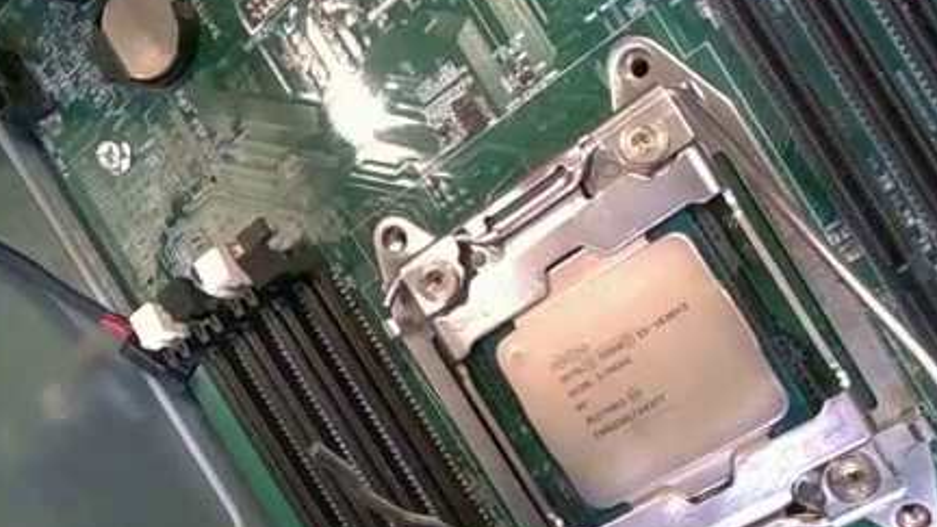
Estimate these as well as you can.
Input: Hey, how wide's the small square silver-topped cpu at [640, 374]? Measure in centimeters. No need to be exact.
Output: around 4 cm
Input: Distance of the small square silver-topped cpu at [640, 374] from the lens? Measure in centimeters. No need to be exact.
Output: around 16 cm
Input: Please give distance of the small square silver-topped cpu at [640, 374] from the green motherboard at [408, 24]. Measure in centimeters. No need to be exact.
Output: around 8 cm
